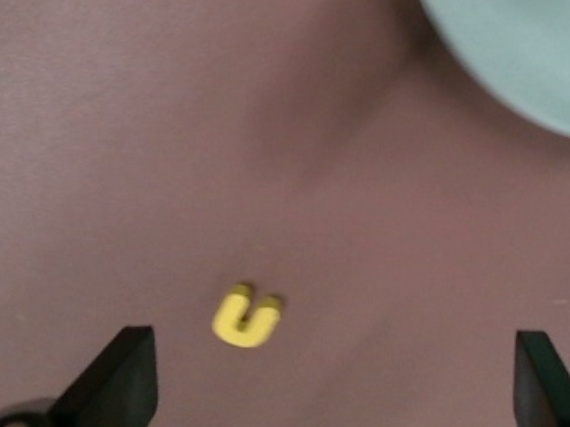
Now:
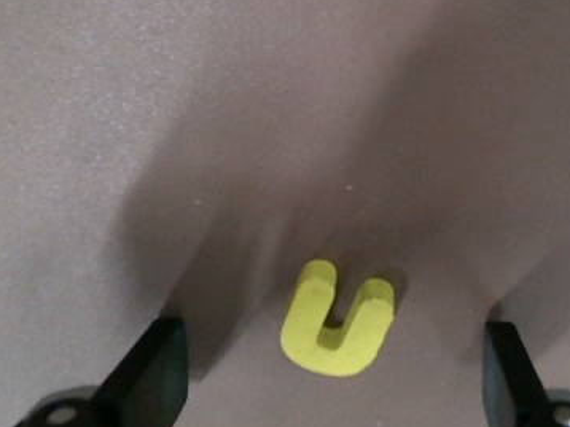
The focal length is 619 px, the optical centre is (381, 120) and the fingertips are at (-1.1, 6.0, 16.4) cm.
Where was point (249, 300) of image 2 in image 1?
[193, 301]
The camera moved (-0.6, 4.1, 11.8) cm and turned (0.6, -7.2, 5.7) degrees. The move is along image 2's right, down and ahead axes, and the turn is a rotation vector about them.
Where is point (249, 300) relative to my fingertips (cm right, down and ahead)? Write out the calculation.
Same point in image 1: (193, 301)
Lens distortion: small
With the camera's turn undone = (193, 301) rotated by (-0.6, 7.2, -5.7) degrees = (293, 317)
Disparity in x = 293 - 249 = 44 px
Pixels from centre = 293 - 381 = -88 px
Depth = (focal length * move right - pixels from centre * move ahead) / disparity = (619 * (-0.6) - (-88) * 11.8) / 44 = (-371.4 - (-1038.4)) / 44 = 667 / 44 = 15.2 cm
Right of the camera = (x - centre x) * depth / focal length = (249 - 381) * 15.2 / 619 = -3.2 cm
Down from the camera = (y - centre y) * depth / focal length = (300 - 120) * 15.2 / 619 = 4.4 cm
From the fingertips = (right, down, depth) - fingertips = (-3.2, 4.4, 15.2) - (-1.1, 6.0, 16.4) = (-2.1, -1.6, -1.2) cm
Between the fingers? maybe
